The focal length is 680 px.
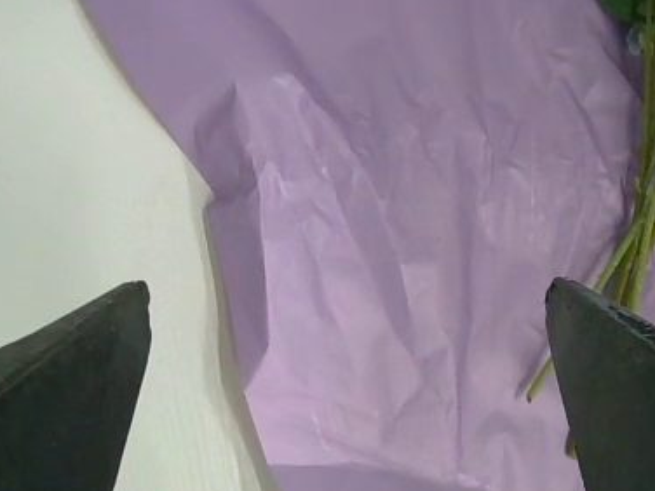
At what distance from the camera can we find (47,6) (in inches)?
14.82

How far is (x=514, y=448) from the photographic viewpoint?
389 millimetres

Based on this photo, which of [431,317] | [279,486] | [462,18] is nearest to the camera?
[279,486]

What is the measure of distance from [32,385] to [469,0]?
1.327 feet

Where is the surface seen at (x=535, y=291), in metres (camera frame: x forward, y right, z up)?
(0.408, 0.126, -0.028)

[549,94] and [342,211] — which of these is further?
[549,94]

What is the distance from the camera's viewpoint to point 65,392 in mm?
107

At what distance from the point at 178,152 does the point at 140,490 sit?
0.576 ft

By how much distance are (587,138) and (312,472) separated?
271 millimetres

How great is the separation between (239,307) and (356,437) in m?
0.093

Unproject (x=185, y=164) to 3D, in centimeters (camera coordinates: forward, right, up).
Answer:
(37.6, -7.8, 4.5)

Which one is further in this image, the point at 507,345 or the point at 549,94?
the point at 549,94

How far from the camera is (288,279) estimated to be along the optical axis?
362 mm

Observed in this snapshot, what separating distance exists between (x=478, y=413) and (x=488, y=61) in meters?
0.218

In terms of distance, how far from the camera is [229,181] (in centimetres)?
36.8

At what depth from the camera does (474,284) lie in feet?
1.309

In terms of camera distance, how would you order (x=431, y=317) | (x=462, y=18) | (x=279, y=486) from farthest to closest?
1. (x=462, y=18)
2. (x=431, y=317)
3. (x=279, y=486)

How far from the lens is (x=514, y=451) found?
1.276 feet

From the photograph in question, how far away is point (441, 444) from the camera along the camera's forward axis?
1.242ft

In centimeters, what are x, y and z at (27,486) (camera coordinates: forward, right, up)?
(9.6, -4.1, -3.3)

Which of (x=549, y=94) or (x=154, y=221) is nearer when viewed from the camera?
(x=154, y=221)

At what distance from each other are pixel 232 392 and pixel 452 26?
261mm

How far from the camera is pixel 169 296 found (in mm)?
363
